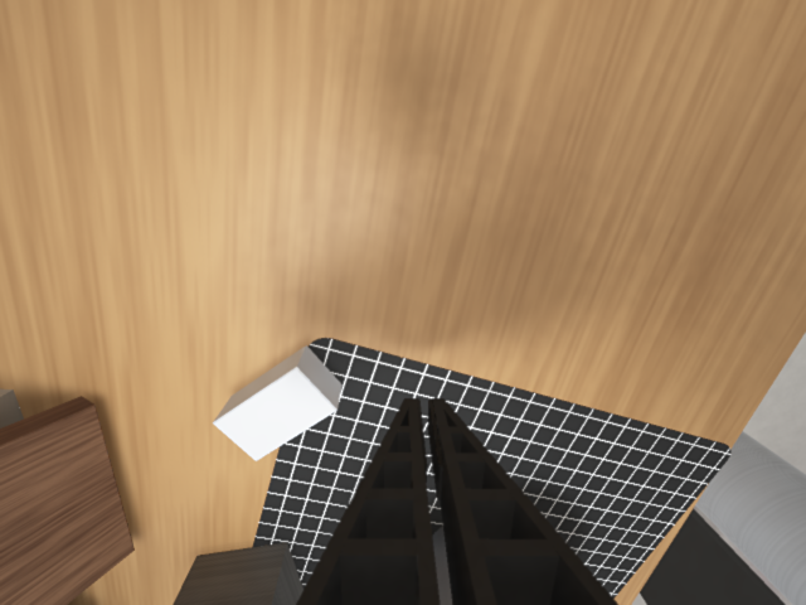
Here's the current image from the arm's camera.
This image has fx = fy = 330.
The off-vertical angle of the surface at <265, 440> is 90°.
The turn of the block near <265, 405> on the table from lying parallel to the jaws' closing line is 35°.
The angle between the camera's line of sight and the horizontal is 70°.
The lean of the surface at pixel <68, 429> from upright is 30°.
